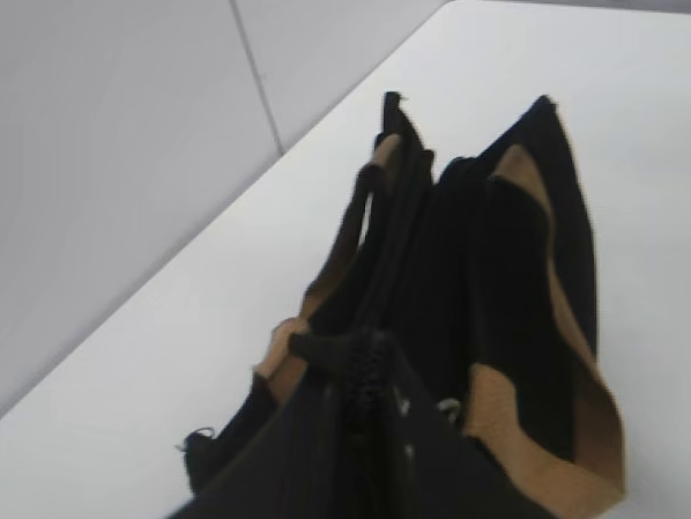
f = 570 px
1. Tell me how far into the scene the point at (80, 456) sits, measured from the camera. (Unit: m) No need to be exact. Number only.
0.43
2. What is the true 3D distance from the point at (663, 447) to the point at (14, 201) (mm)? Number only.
443
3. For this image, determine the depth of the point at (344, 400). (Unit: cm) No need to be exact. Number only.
10
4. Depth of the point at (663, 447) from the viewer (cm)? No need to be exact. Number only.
31
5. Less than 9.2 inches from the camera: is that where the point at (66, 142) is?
No.
